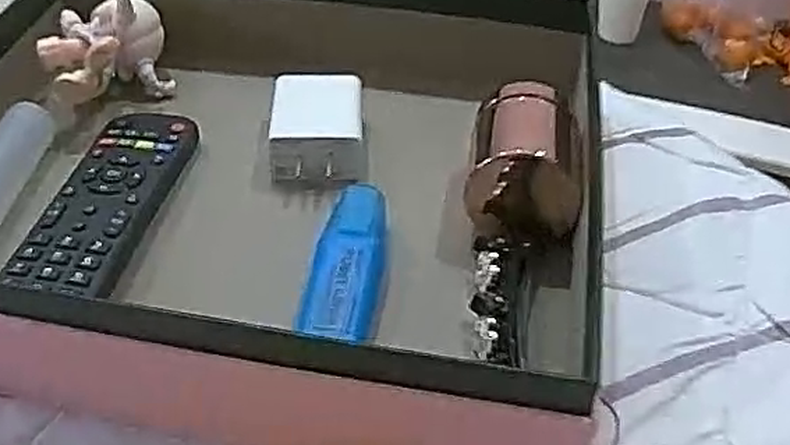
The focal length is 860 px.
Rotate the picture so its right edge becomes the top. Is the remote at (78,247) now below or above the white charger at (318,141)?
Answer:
below
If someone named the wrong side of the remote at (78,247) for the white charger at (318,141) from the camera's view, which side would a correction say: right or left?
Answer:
right
